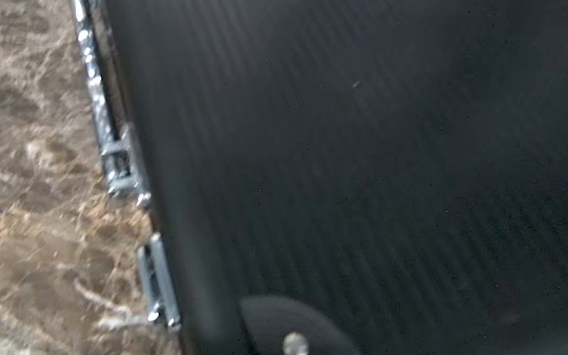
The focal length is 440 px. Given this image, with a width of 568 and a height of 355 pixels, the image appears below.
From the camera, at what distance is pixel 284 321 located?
118 millimetres

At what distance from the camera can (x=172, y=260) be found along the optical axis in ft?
0.411

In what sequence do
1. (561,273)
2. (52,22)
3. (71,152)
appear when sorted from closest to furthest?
(561,273), (71,152), (52,22)

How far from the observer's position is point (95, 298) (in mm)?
169

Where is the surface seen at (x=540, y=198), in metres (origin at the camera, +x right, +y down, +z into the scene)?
(0.074, 0.005, 0.157)

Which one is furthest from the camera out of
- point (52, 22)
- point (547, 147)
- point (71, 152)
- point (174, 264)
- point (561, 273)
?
point (52, 22)

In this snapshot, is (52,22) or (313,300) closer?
(313,300)

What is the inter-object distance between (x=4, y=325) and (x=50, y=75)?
0.119 meters

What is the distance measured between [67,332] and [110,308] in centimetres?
1.9

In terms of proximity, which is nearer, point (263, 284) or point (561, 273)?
point (263, 284)

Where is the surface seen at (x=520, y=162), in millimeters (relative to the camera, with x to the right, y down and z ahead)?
(72, -5, 162)

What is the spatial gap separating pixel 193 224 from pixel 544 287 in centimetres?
9.8

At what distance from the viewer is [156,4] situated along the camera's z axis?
0.542 ft

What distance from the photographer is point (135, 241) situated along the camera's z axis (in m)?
0.184

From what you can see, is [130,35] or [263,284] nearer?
[263,284]

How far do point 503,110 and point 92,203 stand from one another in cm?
16.2

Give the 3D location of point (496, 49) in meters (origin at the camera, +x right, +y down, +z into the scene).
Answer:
(0.075, -0.045, 0.186)

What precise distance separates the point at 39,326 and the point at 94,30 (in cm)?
13.4

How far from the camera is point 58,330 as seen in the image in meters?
0.160

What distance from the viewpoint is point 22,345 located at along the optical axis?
155mm

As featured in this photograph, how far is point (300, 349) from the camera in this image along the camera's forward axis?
0.116m

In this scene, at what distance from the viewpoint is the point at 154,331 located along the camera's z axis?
17.0 cm
